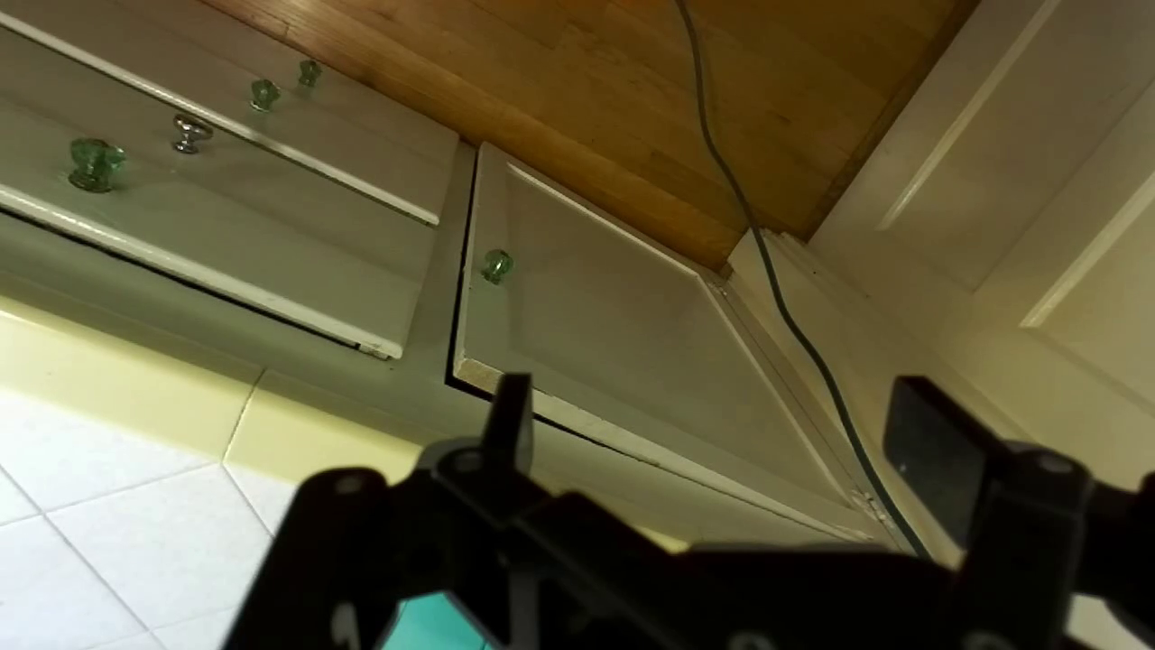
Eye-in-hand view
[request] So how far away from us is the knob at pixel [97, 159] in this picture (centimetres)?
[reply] 43.7 centimetres
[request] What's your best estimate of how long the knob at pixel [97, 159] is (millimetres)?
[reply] 34 millimetres
